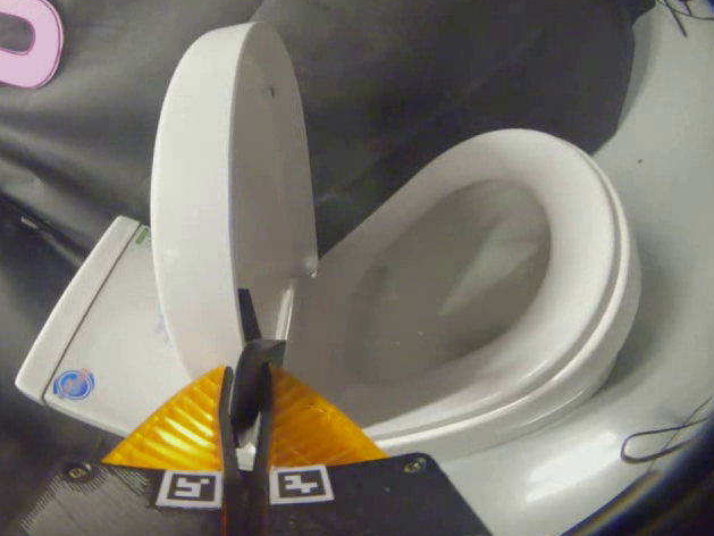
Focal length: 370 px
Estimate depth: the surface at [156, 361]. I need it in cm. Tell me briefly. I'd estimate 44 centimeters.
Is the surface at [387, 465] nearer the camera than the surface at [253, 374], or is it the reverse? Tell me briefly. That's the surface at [387, 465].
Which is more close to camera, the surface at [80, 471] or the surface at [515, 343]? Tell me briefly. The surface at [80, 471] is the nearer one.
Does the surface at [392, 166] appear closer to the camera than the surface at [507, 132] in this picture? Nope.
